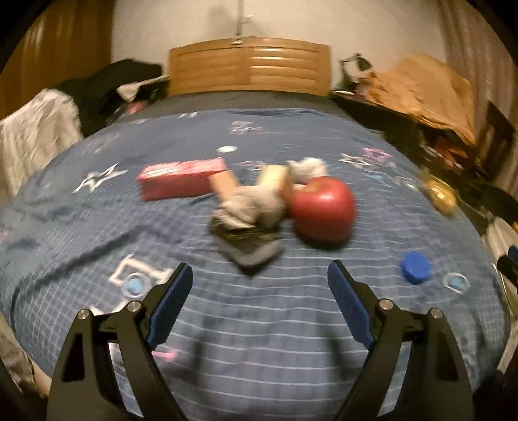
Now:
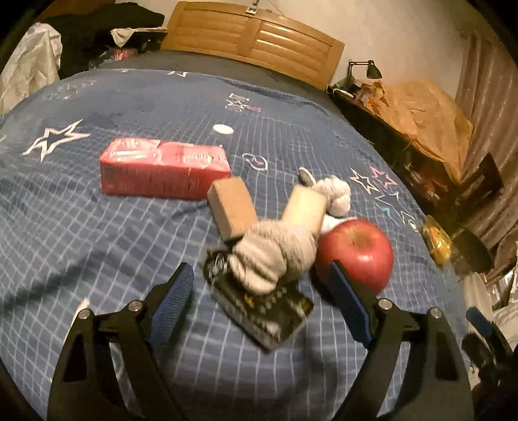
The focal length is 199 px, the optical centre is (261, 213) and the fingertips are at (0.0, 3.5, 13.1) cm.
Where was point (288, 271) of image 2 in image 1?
[262, 216]
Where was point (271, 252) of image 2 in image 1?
[244, 203]
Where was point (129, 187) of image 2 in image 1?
[160, 192]
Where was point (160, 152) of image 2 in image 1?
[178, 168]
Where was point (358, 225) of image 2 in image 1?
[317, 181]
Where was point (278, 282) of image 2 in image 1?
[255, 224]
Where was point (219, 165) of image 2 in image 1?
[218, 168]
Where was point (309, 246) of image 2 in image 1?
[276, 199]
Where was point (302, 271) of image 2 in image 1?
[273, 216]
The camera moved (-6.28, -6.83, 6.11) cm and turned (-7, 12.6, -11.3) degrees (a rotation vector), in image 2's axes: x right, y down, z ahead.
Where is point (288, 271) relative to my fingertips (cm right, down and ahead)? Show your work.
Same point in image 1: (262, 216)
Lens distortion: small
Without the rotation = (262, 216) rotated by (7, -12.6, 11.3) degrees = (219, 187)
Parallax in y = 187 - 271 = -84 px
Pixels from centre = 187 - 213 = -26 px
Depth = (focal length * move down - pixels from centre * move ahead) / parallax = (199 * (-6.83) - (-26) * 6.11) / (-84) = (-1359.17 - (-158.86)) / (-84) = -1200.31 / (-84) = 14.3 cm
Right of the camera = (x - centre x) * depth / focal length = (288 - 261) * 14.3 / 199 = 1.9 cm
Down from the camera = (y - centre y) * depth / focal length = (271 - 213) * 14.3 / 199 = 4.2 cm
Offset = (right, down, depth) - fingertips = (1.9, 4.2, 14.3) - (0.0, 3.5, 13.1) = (1.9, 0.7, 1.2) cm
Between the fingers? maybe
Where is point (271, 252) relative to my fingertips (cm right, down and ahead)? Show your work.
Same point in image 1: (244, 203)
Lens distortion: small
Without the rotation = (244, 203) rotated by (7, -12.6, 11.3) degrees = (203, 170)
Parallax in y = 170 - 252 = -82 px
Pixels from centre = 170 - 213 = -43 px
Depth = (focal length * move down - pixels from centre * move ahead) / parallax = (199 * (-6.83) - (-43) * 6.11) / (-82) = (-1359.17 - (-262.73)) / (-82) = -1096.44 / (-82) = 13.4 cm
Right of the camera = (x - centre x) * depth / focal length = (271 - 261) * 13.4 / 199 = 0.7 cm
Down from the camera = (y - centre y) * depth / focal length = (252 - 213) * 13.4 / 199 = 2.6 cm
Offset = (right, down, depth) - fingertips = (0.7, 2.6, 13.4) - (0.0, 3.5, 13.1) = (0.7, -0.9, 0.3) cm
Between the fingers? maybe
